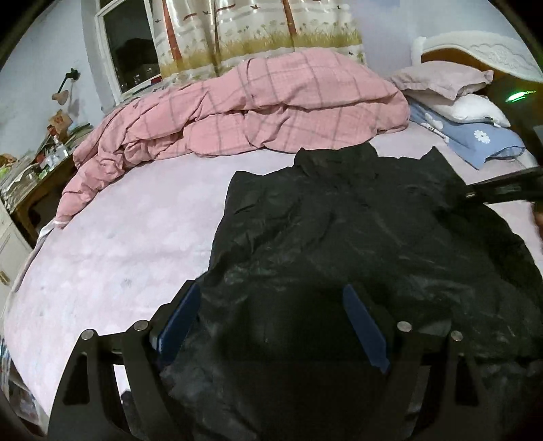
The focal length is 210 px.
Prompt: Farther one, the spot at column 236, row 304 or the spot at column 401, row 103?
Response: the spot at column 401, row 103

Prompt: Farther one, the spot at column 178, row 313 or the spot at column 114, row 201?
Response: the spot at column 114, row 201

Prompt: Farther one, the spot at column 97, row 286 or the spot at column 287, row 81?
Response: the spot at column 287, row 81

